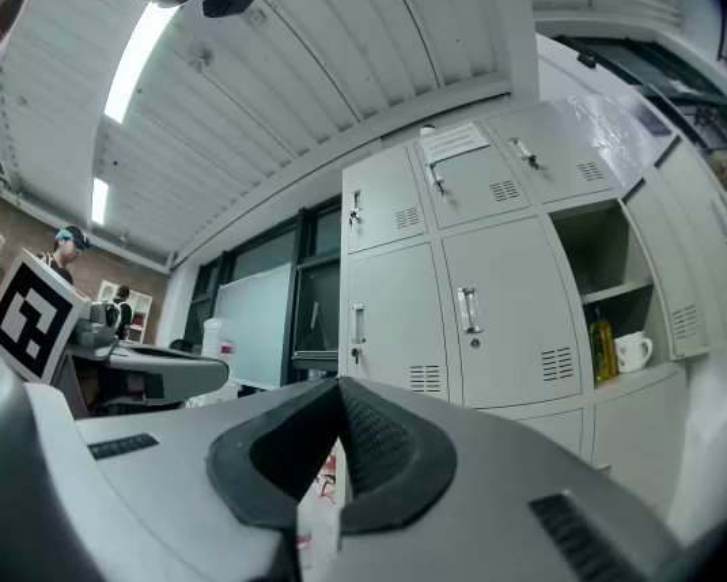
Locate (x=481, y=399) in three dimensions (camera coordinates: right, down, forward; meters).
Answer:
(0.257, 0.232, 0.395)

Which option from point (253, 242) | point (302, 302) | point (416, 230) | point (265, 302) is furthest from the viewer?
point (253, 242)

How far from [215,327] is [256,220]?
1.435m

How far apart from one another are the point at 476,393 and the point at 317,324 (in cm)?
151.7

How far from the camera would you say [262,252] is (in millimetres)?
2424

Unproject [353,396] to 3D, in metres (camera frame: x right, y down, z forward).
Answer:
(-0.004, 0.051, 0.094)

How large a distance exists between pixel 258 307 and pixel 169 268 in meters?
3.115

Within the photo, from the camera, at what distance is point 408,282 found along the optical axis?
21.69 inches

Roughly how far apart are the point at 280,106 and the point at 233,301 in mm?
2264

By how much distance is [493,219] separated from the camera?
0.485 meters

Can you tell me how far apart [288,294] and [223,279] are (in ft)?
5.749

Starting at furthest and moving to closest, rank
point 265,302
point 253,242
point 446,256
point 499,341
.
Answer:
point 253,242
point 265,302
point 446,256
point 499,341

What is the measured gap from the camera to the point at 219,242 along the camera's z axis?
2571mm

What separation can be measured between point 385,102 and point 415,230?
1533 millimetres

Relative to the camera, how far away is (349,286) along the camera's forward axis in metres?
0.632

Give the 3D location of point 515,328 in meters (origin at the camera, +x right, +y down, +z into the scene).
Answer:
(0.334, 0.084, 0.405)

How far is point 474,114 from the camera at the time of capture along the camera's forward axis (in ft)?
3.745

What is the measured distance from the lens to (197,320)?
277.7 centimetres

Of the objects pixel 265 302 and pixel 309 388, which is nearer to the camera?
pixel 309 388

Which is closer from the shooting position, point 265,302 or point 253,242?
point 265,302

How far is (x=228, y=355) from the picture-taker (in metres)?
1.382

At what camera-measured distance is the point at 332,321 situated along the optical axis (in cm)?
168.5

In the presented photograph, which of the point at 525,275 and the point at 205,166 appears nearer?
the point at 525,275
